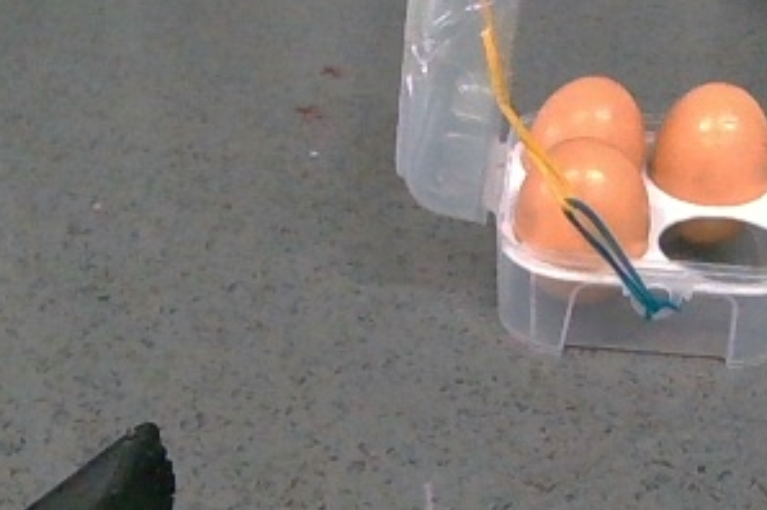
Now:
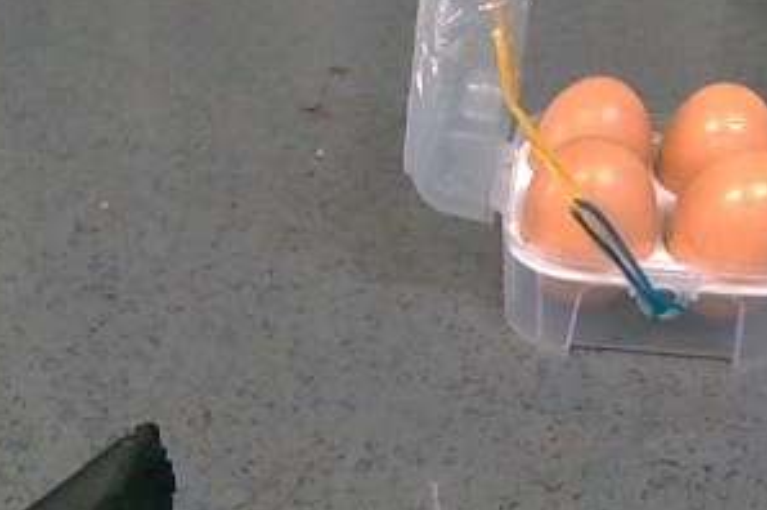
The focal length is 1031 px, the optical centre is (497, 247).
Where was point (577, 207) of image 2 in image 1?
[570, 207]
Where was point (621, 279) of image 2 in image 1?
[614, 279]
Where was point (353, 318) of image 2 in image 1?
[347, 319]
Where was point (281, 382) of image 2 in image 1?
[274, 383]
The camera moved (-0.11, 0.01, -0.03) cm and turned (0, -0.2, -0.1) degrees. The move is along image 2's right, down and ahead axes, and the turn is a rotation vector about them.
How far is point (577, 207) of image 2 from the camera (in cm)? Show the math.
In image 1: (570, 207)
Lens distortion: small
Without the rotation = (570, 207) rotated by (0, 0.2, 0.1) degrees = (574, 207)
Parallax in x = 574 − 577 = -3 px, too small to triangulate
Depth ≈ 30.2 cm
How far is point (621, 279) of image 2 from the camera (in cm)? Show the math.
In image 1: (614, 279)
Lens distortion: small
Without the rotation = (614, 279) rotated by (0, 0.2, 0.1) degrees = (618, 279)
Parallax in x = 618 − 621 = -3 px, too small to triangulate
Depth ≈ 30.4 cm
